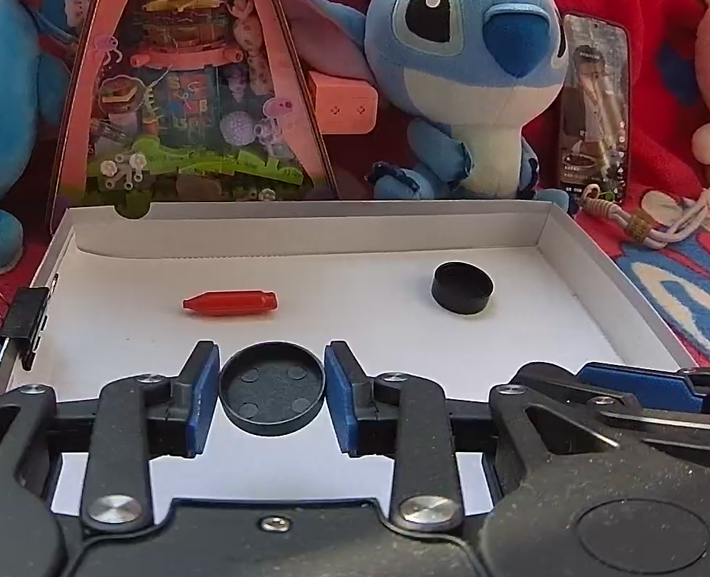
[request] distance camera the Stitch plush at (463, 61)
Use mm. Return JSON.
[reply] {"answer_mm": 281}
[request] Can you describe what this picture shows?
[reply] A black gripper with blue pads reaches into a shallow white box holding small items, with plush toys and a colourful package behind it.
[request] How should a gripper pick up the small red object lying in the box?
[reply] Close the jaws gently across its narrow middle and lift it straight up.
[request] Estimate depth: the triangular pink toy box at (192, 47). Use mm. Return JSON.
[reply] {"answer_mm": 259}
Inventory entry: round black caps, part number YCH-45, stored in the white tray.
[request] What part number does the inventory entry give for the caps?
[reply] YCH-45
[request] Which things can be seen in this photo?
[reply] A gripper, black round caps, a small red object, a shallow white box, plush toys, a triangular pink toy package and a cord are in view.
